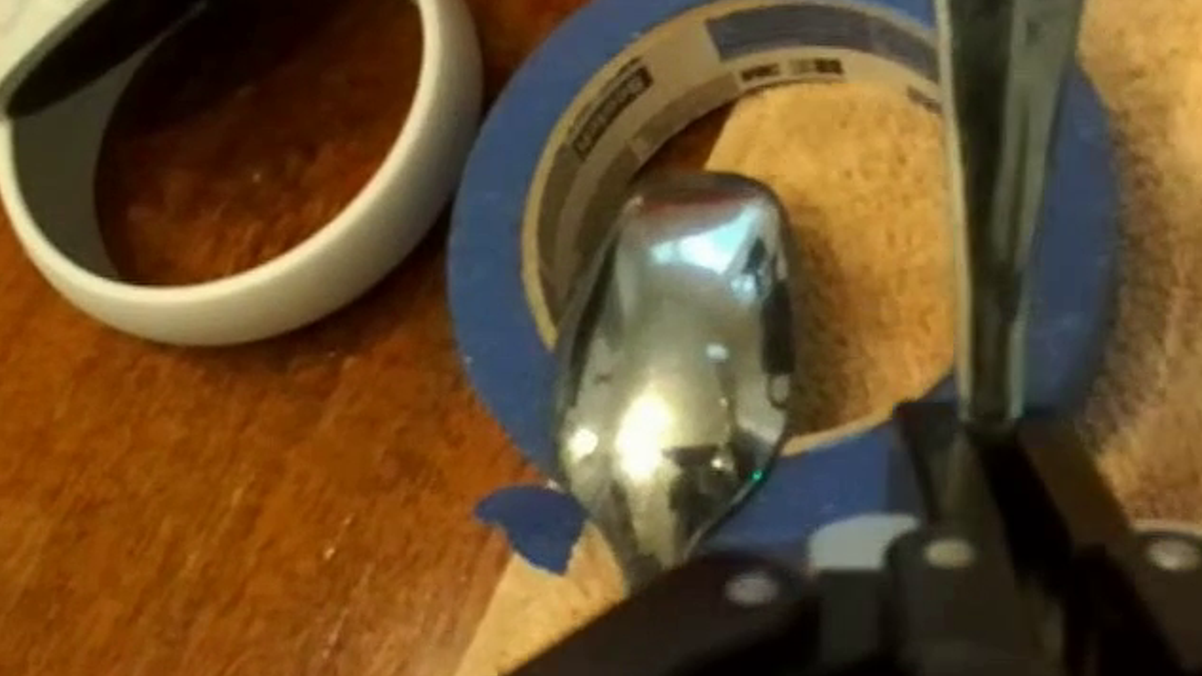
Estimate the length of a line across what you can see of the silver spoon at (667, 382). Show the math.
Physical size ≈ 3.6 cm
Edges: (559, 382), (790, 382)
Size in the image = 790 - 559 = 231 px
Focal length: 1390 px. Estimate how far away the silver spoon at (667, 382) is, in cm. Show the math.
Distance = focal length · physical size / size in the image = 1390 · 3.6 / 231 = 21.7 cm
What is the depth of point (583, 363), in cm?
21.9
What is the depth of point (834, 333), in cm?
23.7
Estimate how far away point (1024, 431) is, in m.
0.158
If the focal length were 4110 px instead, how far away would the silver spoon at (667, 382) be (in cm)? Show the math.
Distance = focal length · physical size / size in the image = 4110 · 3.6 / 231 = 64.1 cm
